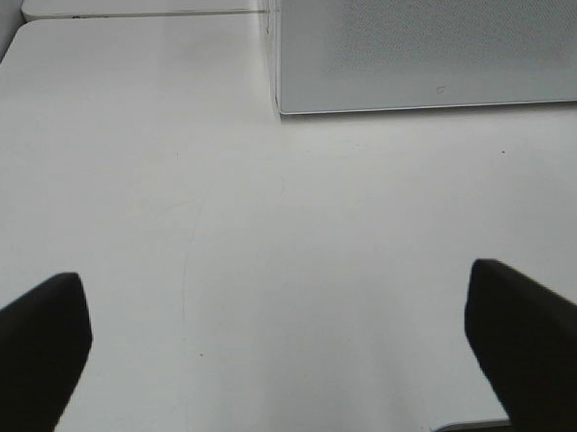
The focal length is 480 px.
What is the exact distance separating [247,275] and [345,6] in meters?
0.255

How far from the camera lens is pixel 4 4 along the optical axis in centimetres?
60.2

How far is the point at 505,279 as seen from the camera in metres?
0.107

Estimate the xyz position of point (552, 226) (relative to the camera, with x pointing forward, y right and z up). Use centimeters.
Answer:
(45.6, 24.6, -0.9)

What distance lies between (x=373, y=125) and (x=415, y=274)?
190mm

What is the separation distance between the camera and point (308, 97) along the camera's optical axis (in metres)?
0.502

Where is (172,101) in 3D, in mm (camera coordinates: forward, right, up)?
(552, -135, 134)

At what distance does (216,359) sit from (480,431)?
197mm

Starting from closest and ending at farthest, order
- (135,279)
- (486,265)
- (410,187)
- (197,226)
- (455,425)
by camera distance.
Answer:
(486,265)
(455,425)
(135,279)
(197,226)
(410,187)

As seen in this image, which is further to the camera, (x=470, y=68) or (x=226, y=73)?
(x=226, y=73)

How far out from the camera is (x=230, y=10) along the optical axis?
669mm

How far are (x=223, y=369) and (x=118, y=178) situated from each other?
0.226 m

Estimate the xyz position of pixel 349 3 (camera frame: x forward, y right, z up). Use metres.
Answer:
(0.419, 0.055, 0.189)

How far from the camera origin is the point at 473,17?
0.448 meters

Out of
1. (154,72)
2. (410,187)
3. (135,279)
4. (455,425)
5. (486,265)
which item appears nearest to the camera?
(486,265)

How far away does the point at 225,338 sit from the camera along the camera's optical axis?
38.5 cm

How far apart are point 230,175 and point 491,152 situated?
27.7 centimetres

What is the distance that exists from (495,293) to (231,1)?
2.210 feet

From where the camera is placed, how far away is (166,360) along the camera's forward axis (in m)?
0.374

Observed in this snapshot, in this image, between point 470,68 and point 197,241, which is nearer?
point 197,241

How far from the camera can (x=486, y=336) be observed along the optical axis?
116 mm

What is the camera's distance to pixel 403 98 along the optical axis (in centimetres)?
52.0

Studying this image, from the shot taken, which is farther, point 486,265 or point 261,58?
point 261,58
